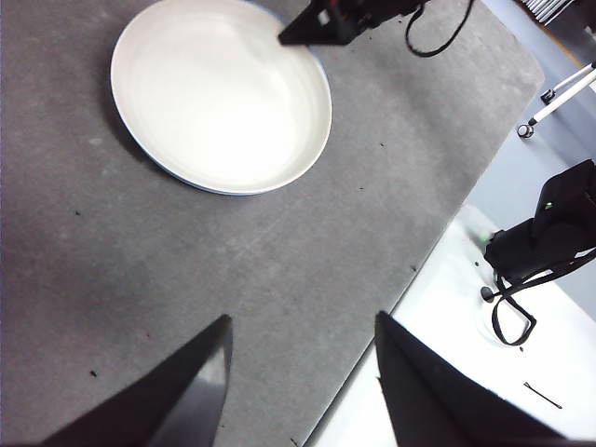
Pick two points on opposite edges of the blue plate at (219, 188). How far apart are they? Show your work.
Actual span ~ 22.5 cm
Edges: (113, 97), (331, 97)
Apparent span = 331 - 113 = 218 px
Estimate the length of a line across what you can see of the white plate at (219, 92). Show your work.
Actual span ~ 22.5 cm
Edges: (113, 97), (331, 97)
Apparent span = 331 - 113 = 218 px
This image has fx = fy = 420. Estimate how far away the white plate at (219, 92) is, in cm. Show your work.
Depth = focal length * actual span / apparent span = 420 * 22.5 / 218 = 43.3 cm
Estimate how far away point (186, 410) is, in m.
0.086
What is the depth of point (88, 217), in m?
0.332
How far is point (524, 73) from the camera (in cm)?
78.6
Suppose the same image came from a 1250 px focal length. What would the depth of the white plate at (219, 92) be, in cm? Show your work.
Depth = focal length * actual span / apparent span = 1250 * 22.5 / 218 = 129.0 cm
